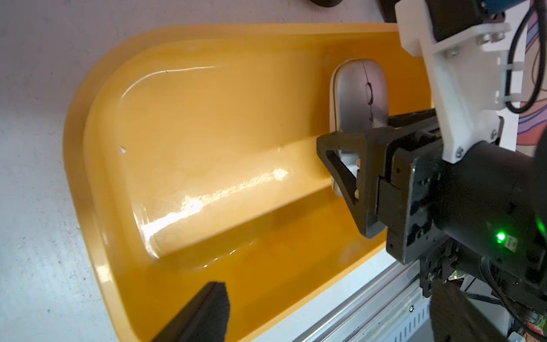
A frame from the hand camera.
How much farther off is the spot at x=359, y=20 than the spot at x=39, y=319? Use a full sentence. -> The extra depth of the spot at x=359, y=20 over the spot at x=39, y=319 is 51 mm.
Quick one: the spot at x=13, y=52 or the spot at x=14, y=299, which is farther out from the camera? Use a full sentence. -> Depth comparison of the spot at x=14, y=299 and the spot at x=13, y=52: the farther is the spot at x=14, y=299.
How far does the spot at x=495, y=322 lie from the point of view of this shot? Use a full sentence. -> Measured from the camera, the spot at x=495, y=322 is 582 mm away.
Need the closer of the spot at x=278, y=69 and the spot at x=29, y=96 to the camera. Use a full sentence. -> In this photo, of the spot at x=278, y=69 and the spot at x=29, y=96, the one closer to the camera is the spot at x=29, y=96.
Say how far the spot at x=495, y=322 is from the spot at x=278, y=69. Use a full sentence. -> The direct distance between the spot at x=495, y=322 and the spot at x=278, y=69 works out to 707 mm.
Determine the distance from the spot at x=359, y=20 to the spot at x=13, y=52. Use a full sentence. -> The distance of the spot at x=359, y=20 from the spot at x=13, y=52 is about 232 mm.
